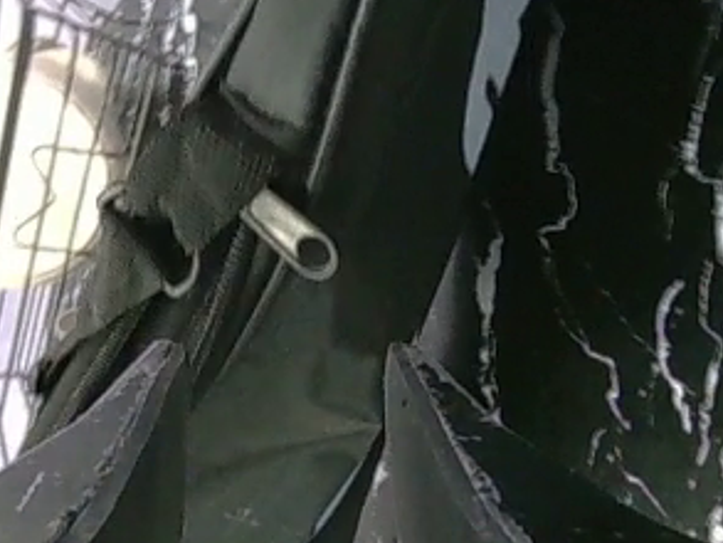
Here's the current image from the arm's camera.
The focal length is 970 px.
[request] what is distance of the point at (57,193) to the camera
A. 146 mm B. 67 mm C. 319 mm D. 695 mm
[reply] D
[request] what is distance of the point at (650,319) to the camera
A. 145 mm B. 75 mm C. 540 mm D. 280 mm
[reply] D
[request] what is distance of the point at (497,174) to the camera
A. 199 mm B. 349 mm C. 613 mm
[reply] B
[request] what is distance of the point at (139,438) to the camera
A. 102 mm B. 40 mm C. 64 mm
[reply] A
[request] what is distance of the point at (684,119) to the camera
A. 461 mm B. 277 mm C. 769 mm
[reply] B
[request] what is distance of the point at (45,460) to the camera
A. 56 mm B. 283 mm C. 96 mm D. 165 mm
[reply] C
